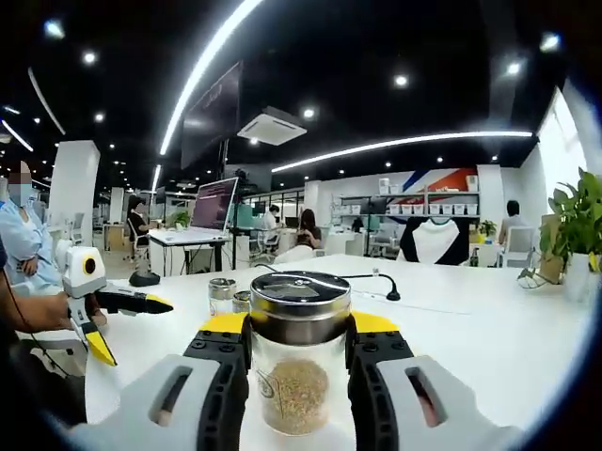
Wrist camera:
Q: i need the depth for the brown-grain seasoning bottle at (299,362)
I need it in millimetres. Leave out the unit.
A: 78
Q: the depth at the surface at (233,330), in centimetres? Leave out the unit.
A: 7.8
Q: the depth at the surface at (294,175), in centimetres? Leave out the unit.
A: 572.8
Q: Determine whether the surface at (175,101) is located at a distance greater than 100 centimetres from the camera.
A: yes
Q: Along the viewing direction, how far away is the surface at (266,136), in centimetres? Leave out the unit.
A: 327.0
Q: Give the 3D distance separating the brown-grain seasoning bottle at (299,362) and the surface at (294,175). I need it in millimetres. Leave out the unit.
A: 5860
